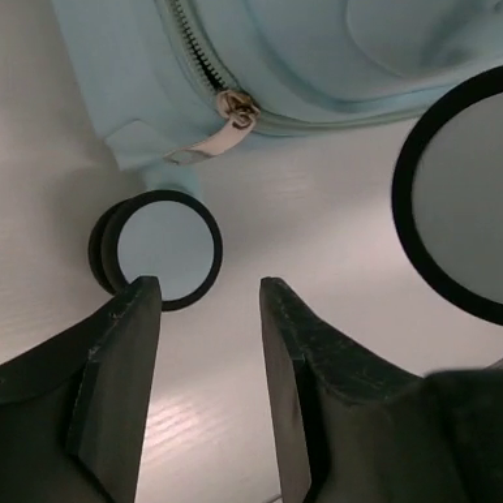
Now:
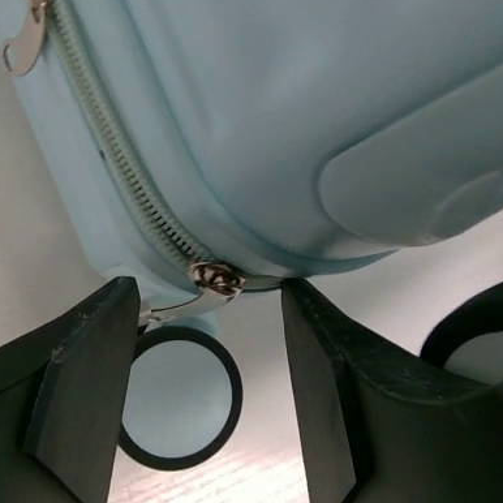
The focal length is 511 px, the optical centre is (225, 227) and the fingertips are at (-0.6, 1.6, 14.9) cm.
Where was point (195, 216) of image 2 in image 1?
[231, 46]
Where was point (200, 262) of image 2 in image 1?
[227, 92]
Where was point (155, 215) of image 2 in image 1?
[196, 47]
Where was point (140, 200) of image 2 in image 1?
[184, 33]
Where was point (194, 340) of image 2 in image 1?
[184, 203]
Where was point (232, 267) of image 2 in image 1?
[252, 100]
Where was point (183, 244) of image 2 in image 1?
[215, 74]
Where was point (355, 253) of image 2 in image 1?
[364, 91]
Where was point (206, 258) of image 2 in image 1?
[233, 88]
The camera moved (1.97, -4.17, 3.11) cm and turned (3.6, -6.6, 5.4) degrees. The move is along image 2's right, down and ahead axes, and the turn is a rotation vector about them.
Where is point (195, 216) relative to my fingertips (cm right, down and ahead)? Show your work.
Same point in image 1: (231, 46)
Lens distortion: small
With the camera's turn undone = (231, 46) rotated by (-3.6, 6.6, -5.4) degrees = (274, 78)
Shift in y = 78 - 216 = -138 px
Pixels from centre = 78 - 227 = -149 px
Depth = (focal length * move down - pixels from centre * move ahead) / shift = (511 * (-4.17) - (-149) * 3.11) / (-138) = (-2130.87 - (-463.39)) / (-138) = -1667.48 / (-138) = 12.1 cm
Right of the camera = (x - centre x) * depth / focal length = (195 - 225) * 12.1 / 511 = -0.7 cm
Down from the camera = (y - centre y) * depth / focal length = (216 - 227) * 12.1 / 511 = -0.3 cm
Offset = (right, down, depth) - fingertips = (-0.7, -0.3, 12.1) - (-0.6, 1.6, 14.9) = (-0.1, -1.9, -2.8) cm
Is that point where the fingertips would close? no
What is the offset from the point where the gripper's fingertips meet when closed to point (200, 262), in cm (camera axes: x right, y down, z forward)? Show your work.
Same point in image 1: (227, 92)
Lens distortion: small
With the camera's turn undone = (227, 92) rotated by (-3.6, 6.6, -5.4) degrees = (274, 123)
Shift in y = 123 - 262 = -139 px
Pixels from centre = 123 - 227 = -104 px
Depth = (focal length * move down - pixels from centre * move ahead) / shift = (511 * (-4.17) - (-104) * 3.11) / (-139) = (-2130.87 - (-323.44)) / (-139) = -1807.43 / (-139) = 13.0 cm
Right of the camera = (x - centre x) * depth / focal length = (200 - 225) * 13.0 / 511 = -0.6 cm
Down from the camera = (y - centre y) * depth / focal length = (262 - 227) * 13.0 / 511 = 0.9 cm
Offset = (right, down, depth) - fingertips = (-0.6, 0.9, 13.0) - (-0.6, 1.6, 14.9) = (0.0, -0.7, -1.9) cm
Is that point where the fingertips would close? no
